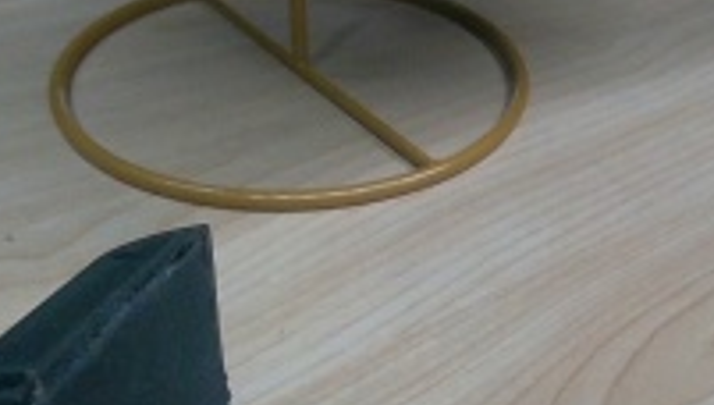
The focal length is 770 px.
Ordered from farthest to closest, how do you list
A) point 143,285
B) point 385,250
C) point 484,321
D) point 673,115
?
point 673,115, point 385,250, point 484,321, point 143,285

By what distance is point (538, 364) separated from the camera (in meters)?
0.17

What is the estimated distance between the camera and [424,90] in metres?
0.27

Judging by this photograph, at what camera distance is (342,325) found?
0.18 metres

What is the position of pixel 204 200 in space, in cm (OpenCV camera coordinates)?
(-4.1, 0.0, 22.2)

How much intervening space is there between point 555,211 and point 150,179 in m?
0.12

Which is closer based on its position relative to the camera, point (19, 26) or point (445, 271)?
point (445, 271)

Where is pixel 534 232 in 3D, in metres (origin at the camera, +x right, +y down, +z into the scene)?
(0.050, 0.008, 0.210)

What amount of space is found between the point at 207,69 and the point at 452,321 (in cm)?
14.5

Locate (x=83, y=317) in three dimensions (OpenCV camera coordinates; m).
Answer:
(-0.025, 0.011, 0.075)

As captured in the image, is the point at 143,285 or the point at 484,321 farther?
the point at 484,321

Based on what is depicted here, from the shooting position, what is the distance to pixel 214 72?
28.1 centimetres

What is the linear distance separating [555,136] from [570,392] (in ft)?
0.35

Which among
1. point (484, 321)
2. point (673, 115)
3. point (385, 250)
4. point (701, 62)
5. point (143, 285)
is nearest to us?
point (143, 285)

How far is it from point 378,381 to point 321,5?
201 millimetres

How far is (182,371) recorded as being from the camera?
0.285 feet

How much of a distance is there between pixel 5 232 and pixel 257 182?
66 mm

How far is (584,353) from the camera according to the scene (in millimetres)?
173

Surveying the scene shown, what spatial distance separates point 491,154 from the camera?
241 millimetres

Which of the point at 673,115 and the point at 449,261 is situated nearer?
the point at 449,261

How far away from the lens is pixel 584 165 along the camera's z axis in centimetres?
23.6

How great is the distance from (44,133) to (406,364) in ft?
0.47

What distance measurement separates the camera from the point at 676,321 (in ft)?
0.59
